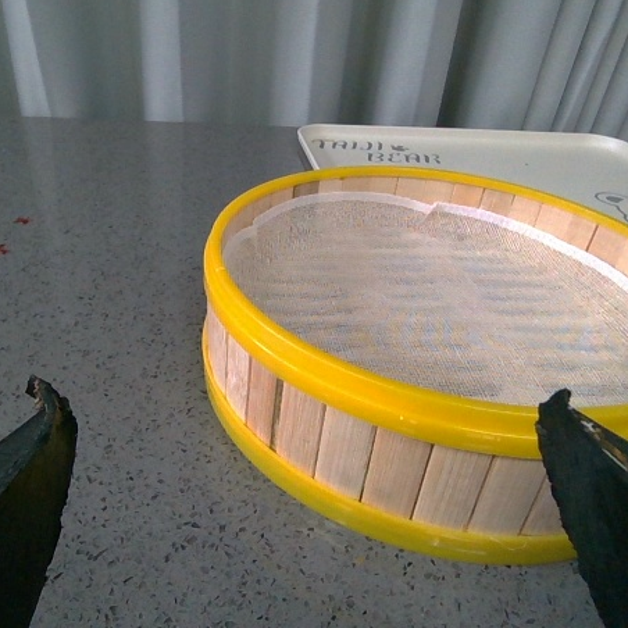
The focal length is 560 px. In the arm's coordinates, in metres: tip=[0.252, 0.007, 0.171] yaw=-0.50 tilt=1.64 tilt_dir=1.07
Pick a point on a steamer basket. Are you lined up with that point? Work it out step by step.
Steamer basket: at (430, 471)
Where the gripper would land if lowered vertically: below the picture
Gap right in the picture ≈ 0.050 m
Gap up in the picture ≈ 0.052 m
Picture right, in the arm's axes = (cos(yaw), sin(yaw)) = (cos(-0.50), sin(-0.50)) = (0.878, -0.479)
Picture up, in the arm's axes = (-sin(yaw), cos(yaw)) = (0.479, 0.878)
Move = gap right * picture right + gap up * picture up = 0.050 * (0.878, -0.479) + 0.052 * (0.479, 0.878) = (0.069, 0.022) m
New position = tip + move = (0.252, 0.007) + (0.069, 0.022) = (0.321, 0.029) m
Length of the move = sqrt(0.069^2 + 0.022^2) = 0.072 m
Lined up (within 0.02 m)? 0.072 >= 0.02, so no
